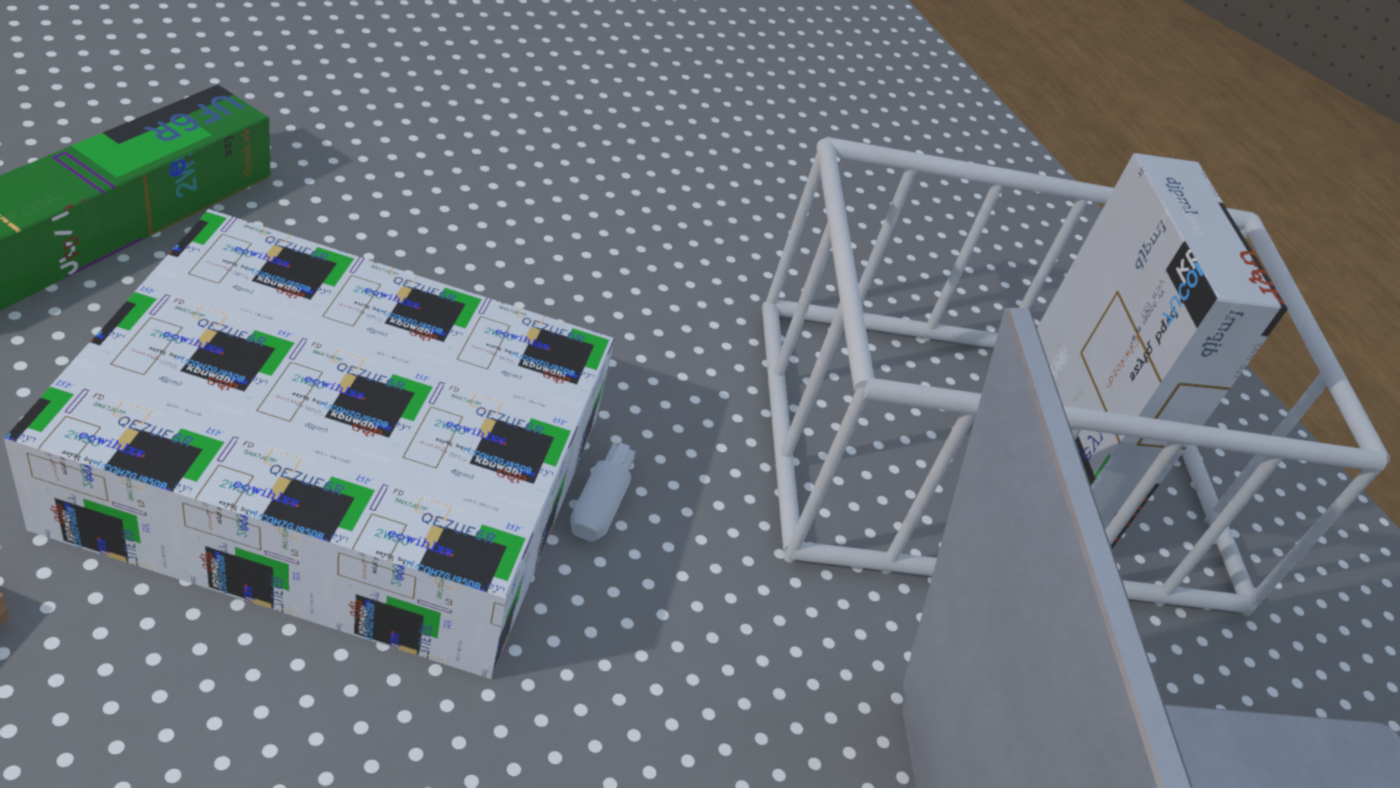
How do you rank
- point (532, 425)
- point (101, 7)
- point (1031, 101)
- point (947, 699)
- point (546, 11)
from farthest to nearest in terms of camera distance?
point (1031, 101) > point (546, 11) > point (101, 7) > point (532, 425) > point (947, 699)

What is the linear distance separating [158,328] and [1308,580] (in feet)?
1.89

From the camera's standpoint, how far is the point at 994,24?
9.986 feet

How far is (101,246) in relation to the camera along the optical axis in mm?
627

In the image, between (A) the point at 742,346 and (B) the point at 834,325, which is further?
(A) the point at 742,346

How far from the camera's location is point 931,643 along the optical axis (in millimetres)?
496

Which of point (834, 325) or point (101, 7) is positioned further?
point (101, 7)

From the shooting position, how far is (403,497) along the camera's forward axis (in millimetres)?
498

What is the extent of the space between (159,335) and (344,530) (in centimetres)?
12.8

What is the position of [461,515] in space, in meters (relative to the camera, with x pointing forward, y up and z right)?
(0.498, -0.048, -0.094)

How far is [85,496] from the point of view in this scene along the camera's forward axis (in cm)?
49.2

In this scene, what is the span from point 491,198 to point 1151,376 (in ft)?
1.26

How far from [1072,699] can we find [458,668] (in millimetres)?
270

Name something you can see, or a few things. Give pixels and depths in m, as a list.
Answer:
- box (318, 439): 0.509 m

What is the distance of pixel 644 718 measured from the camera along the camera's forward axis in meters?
0.52

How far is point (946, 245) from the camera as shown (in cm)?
80.4

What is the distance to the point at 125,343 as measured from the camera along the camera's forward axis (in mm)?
522

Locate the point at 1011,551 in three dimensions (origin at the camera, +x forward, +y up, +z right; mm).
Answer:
(389, -49, 96)
